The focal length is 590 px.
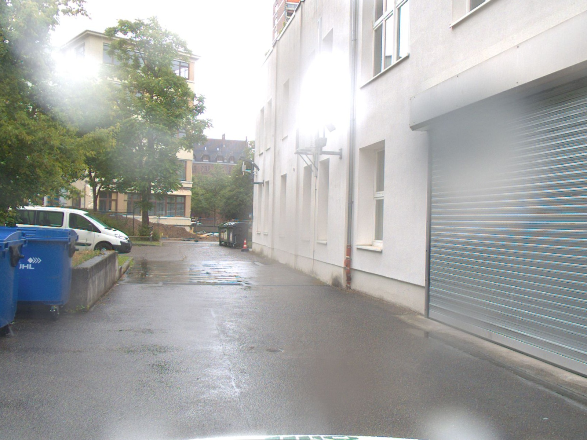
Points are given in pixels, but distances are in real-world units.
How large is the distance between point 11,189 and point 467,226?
11.5 m

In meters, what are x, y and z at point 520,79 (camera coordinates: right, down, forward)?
(2.82, -1.67, 7.42)

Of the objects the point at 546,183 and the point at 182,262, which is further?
the point at 182,262

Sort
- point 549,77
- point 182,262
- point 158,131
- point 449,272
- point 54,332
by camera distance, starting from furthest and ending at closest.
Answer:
point 158,131, point 182,262, point 449,272, point 54,332, point 549,77

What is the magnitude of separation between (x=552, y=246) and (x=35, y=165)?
11642mm

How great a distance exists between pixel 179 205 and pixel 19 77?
202 ft

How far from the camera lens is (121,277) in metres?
16.5

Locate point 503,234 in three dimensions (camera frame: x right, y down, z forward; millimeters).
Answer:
(2956, 195, 8424)

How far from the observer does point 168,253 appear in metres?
27.4

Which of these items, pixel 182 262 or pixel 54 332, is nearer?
pixel 54 332

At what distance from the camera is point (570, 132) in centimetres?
698

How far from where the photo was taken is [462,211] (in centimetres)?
935

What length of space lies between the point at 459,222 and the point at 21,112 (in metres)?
9.56

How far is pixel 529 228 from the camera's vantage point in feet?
25.6

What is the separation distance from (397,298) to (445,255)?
236cm

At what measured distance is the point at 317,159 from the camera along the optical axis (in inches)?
702

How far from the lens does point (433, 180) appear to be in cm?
1046

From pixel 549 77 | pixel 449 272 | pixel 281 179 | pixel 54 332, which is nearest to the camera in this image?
pixel 549 77

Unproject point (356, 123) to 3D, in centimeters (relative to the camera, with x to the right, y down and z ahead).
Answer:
(156, -231, 1485)

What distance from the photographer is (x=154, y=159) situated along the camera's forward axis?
3846 centimetres

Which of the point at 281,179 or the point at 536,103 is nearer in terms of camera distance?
the point at 536,103

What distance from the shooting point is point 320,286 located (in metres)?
15.6

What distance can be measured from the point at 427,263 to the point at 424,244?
34 cm
